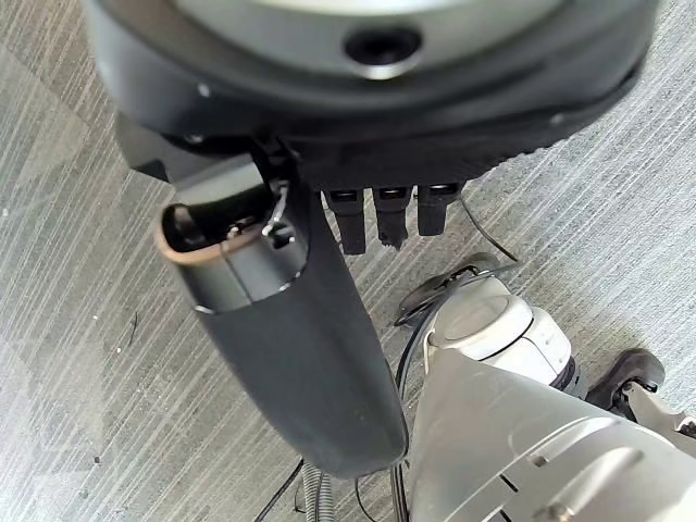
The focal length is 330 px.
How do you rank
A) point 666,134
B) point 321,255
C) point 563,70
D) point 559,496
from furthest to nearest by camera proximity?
point 666,134 → point 559,496 → point 321,255 → point 563,70

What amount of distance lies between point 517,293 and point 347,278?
0.543 m

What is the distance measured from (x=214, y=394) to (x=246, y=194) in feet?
2.495

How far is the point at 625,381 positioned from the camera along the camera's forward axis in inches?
20.06

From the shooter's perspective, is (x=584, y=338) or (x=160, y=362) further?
(x=160, y=362)

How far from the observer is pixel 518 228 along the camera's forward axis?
531mm

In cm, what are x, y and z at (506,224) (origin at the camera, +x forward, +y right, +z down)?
(53.4, 25.9, -7.8)

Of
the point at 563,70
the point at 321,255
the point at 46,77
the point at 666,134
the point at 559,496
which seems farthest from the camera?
the point at 46,77

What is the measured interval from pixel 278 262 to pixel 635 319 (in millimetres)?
660

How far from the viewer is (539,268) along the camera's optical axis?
0.534 m

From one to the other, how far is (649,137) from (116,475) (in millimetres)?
1294

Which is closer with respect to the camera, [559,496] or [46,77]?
[559,496]

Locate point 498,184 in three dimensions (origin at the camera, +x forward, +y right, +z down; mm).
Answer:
(529, 245, -142)

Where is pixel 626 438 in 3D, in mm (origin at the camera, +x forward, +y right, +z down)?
(124, 106, 63)

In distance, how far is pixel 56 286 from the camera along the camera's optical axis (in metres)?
0.791

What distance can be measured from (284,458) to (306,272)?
75.0 centimetres

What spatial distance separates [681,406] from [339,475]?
71.3 cm

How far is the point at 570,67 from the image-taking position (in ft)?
0.155

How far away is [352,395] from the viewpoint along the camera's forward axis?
8.5 cm

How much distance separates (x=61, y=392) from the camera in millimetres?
833

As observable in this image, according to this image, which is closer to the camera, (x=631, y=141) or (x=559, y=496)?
(x=559, y=496)

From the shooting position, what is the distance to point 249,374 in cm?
7.7

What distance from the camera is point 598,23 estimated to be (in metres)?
0.044
